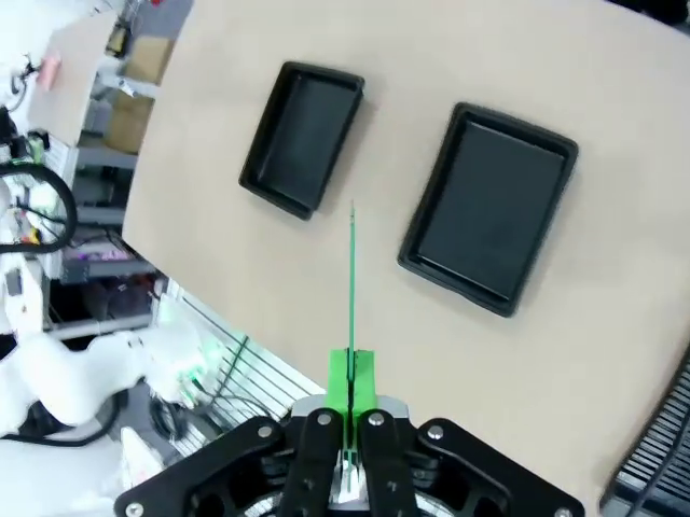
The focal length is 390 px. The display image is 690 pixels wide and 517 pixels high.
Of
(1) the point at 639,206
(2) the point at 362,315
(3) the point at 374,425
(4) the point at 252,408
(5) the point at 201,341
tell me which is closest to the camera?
(3) the point at 374,425

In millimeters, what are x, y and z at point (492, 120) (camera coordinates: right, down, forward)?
(153, -155, 361)

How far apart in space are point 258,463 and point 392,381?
38.3 centimetres

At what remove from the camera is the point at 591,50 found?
0.32 meters

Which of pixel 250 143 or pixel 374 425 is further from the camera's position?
pixel 250 143

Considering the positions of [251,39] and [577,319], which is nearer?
[577,319]

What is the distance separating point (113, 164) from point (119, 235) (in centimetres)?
58.8

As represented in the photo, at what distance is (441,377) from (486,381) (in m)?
0.05

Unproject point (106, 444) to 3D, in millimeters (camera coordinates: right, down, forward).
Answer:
(-1745, 1286, 2230)

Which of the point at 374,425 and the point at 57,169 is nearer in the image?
the point at 374,425

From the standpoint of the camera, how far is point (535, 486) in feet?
0.25

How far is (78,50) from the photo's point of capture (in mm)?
1274

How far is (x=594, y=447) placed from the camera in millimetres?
338

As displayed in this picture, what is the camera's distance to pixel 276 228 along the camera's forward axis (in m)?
0.53

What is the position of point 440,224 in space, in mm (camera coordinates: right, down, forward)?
(107, -49, 420)

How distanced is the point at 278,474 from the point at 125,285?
8.320 ft

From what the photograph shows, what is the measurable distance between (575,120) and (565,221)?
11.2cm

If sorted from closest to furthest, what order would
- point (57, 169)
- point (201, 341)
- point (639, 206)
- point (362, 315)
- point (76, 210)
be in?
point (639, 206) → point (362, 315) → point (76, 210) → point (201, 341) → point (57, 169)

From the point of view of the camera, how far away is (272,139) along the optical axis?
1.720ft

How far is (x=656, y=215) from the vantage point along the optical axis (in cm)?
30.5

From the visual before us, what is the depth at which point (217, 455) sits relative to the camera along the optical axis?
89 mm

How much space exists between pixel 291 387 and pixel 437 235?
434mm

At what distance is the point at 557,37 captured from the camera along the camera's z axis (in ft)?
1.10
